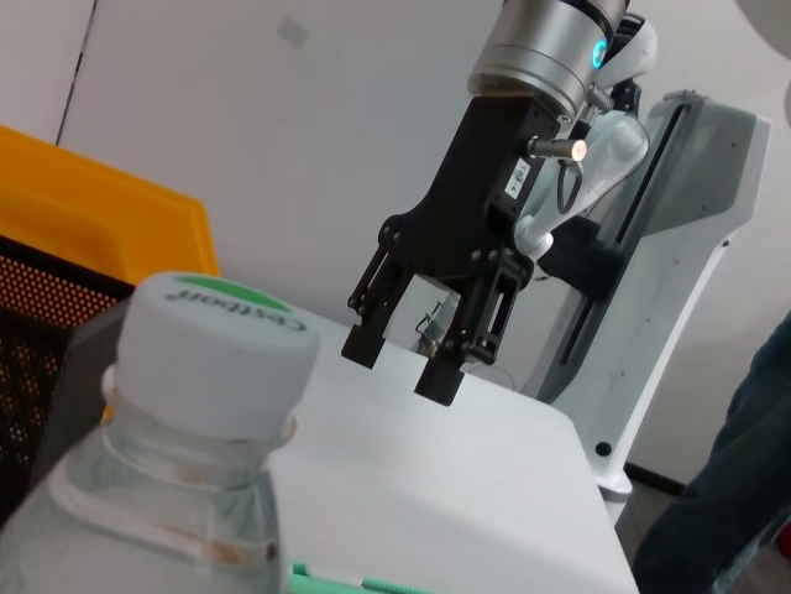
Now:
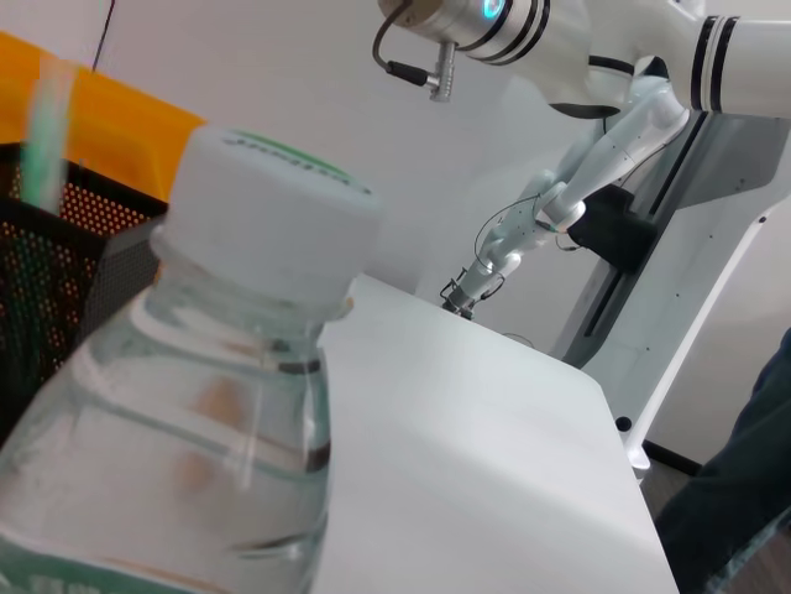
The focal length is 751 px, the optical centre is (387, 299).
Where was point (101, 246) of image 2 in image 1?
[66, 340]
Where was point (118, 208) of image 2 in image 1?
[83, 291]
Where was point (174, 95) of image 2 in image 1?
[140, 157]
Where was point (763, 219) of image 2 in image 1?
[726, 243]
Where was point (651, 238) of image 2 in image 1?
[619, 265]
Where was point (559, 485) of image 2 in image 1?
[528, 532]
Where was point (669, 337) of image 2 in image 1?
[642, 361]
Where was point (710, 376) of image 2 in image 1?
[686, 396]
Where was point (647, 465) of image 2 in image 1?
[629, 489]
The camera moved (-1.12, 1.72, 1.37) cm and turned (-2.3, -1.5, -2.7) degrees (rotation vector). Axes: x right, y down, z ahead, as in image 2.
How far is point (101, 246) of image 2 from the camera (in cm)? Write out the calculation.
In image 1: (66, 340)
Lens distortion: small
Without the rotation = (66, 340) rotated by (2.3, 1.5, 2.7) degrees = (88, 295)
Shift in y = 295 - 246 = 49 px
Pixels from centre = 295 - 299 = -4 px
Depth = (focal length * move down - pixels from centre * move ahead) / shift = (751 * 1.72 - (-4) * 1.37) / 49 = (1291.72 - (-5.48)) / 49 = 1297.2 / 49 = 26.5 cm
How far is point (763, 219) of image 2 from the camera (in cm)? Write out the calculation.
In image 1: (726, 243)
Lens distortion: small
Without the rotation = (726, 243) rotated by (2.3, 1.5, 2.7) degrees = (754, 228)
Shift in x = 754 - 763 = -9 px, too small to triangulate
Depth by eye ~ 176.1 cm
